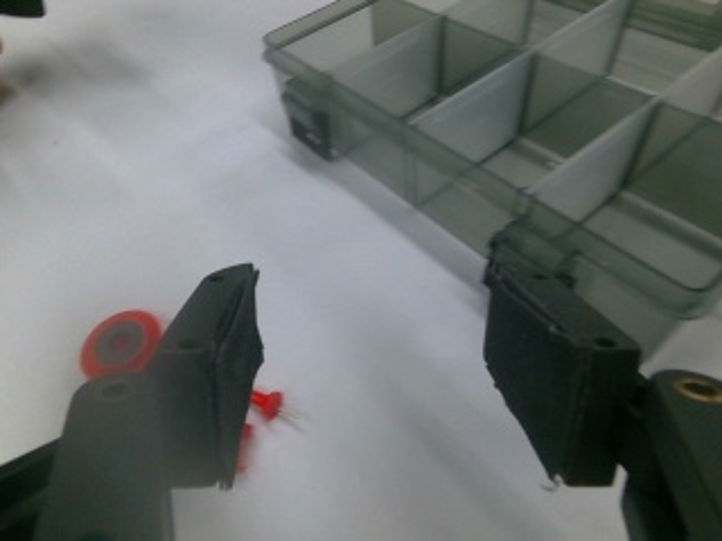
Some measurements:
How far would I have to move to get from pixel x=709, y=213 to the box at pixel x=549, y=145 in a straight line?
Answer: Roughly 6 centimeters.
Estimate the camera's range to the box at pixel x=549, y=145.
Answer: Roughly 21 centimeters.
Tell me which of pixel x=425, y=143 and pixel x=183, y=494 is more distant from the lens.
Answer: Pixel x=425, y=143.
